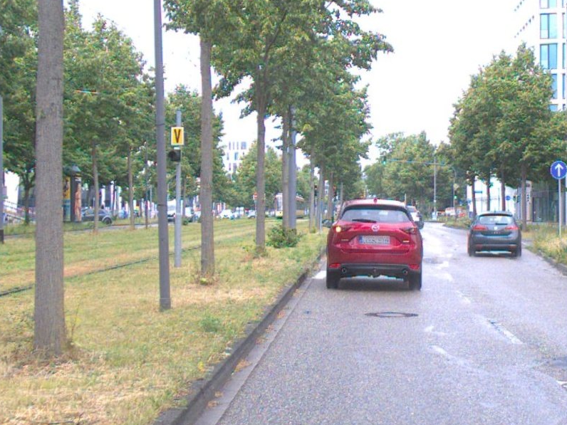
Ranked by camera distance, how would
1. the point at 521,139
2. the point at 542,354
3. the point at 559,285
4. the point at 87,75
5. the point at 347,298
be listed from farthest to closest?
the point at 521,139 → the point at 87,75 → the point at 559,285 → the point at 347,298 → the point at 542,354

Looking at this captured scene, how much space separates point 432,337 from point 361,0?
17.4m

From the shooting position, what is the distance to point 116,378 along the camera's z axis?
9.25 m

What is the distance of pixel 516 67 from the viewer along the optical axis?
68.4 meters

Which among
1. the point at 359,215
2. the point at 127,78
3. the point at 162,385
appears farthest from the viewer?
the point at 127,78

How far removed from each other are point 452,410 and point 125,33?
63548mm

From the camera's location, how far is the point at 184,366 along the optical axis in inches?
386

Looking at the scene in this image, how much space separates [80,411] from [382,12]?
911 inches

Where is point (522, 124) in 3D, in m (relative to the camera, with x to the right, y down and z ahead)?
(13.90, -4.89, 66.08)

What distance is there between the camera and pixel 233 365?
10564mm

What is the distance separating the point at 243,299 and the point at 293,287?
281 cm

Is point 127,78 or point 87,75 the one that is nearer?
point 87,75

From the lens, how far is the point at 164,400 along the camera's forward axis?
8123 millimetres

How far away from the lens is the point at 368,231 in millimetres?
20759

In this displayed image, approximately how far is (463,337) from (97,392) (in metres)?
6.32

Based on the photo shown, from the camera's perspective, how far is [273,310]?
15.6 m

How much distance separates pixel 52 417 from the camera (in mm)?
7571

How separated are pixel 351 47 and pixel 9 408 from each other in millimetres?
22684

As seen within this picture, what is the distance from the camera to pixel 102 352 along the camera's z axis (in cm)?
1086

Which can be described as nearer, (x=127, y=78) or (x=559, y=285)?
(x=559, y=285)

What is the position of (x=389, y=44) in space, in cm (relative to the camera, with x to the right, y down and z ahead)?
(280, -425, 3038)

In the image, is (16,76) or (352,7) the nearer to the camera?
(352,7)

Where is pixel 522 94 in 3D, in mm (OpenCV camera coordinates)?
(14071, -6647, 66828)
